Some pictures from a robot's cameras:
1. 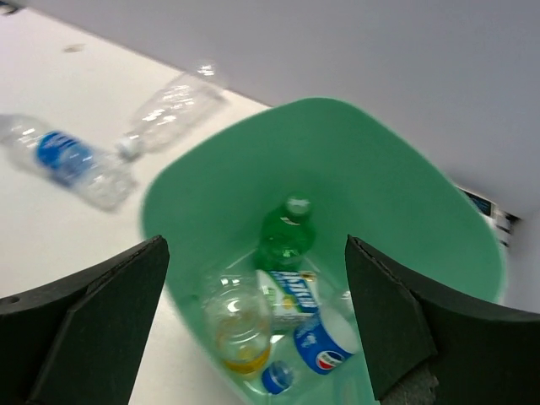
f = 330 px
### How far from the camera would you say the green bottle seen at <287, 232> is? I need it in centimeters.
About 35.5 cm

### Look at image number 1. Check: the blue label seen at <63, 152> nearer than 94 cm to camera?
Yep

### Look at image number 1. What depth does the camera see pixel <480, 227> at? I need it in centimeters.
About 24.0 cm

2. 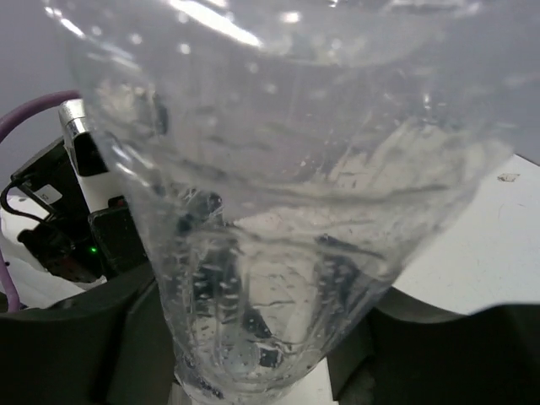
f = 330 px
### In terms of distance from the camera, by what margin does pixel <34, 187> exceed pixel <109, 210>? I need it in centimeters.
About 6.4 cm

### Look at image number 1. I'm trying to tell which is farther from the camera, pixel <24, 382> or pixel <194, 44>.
Pixel <194, 44>

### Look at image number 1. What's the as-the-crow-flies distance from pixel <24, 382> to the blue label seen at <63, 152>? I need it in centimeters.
About 45.7 cm

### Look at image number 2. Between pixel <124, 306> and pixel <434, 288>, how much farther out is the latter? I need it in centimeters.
About 41.4 cm

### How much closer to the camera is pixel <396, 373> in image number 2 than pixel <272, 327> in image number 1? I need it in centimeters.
31.2 cm

